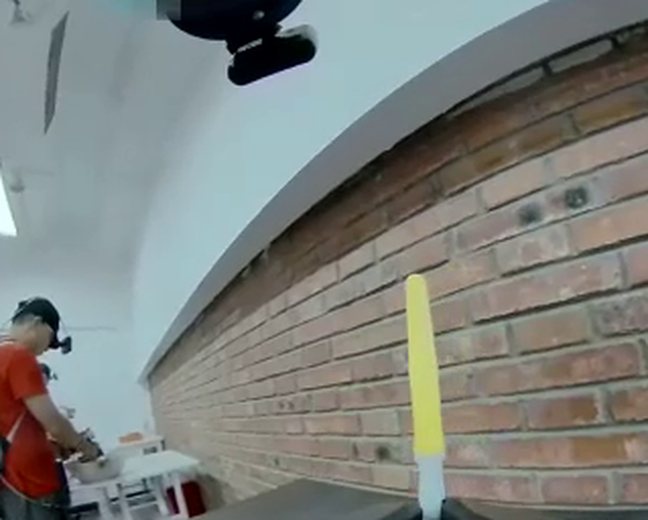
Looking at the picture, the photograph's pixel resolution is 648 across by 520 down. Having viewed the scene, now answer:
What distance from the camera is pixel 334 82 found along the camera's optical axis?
24.54 inches

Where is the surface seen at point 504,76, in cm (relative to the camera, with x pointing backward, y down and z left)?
(-41.6, -30.9, -25.0)

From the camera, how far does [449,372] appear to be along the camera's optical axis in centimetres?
43.8

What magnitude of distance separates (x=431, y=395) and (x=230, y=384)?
126.6cm

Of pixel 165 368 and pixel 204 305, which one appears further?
pixel 165 368

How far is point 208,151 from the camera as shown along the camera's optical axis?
1337 millimetres

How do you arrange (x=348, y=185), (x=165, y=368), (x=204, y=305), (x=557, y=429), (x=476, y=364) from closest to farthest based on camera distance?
1. (x=557, y=429)
2. (x=476, y=364)
3. (x=348, y=185)
4. (x=204, y=305)
5. (x=165, y=368)

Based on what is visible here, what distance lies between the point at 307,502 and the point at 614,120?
88.7 cm

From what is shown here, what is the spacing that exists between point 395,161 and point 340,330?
1.237ft

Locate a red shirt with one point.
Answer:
(25, 427)

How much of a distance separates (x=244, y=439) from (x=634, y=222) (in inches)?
51.21

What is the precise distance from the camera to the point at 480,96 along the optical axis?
1.611 ft

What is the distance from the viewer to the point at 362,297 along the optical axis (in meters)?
0.644

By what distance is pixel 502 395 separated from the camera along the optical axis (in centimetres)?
35.6

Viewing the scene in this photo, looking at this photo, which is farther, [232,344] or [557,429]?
[232,344]

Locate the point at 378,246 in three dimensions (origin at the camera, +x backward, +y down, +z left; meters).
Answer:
(-0.626, -0.028, -0.107)

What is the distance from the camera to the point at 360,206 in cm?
69.5

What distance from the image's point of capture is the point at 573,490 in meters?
0.230
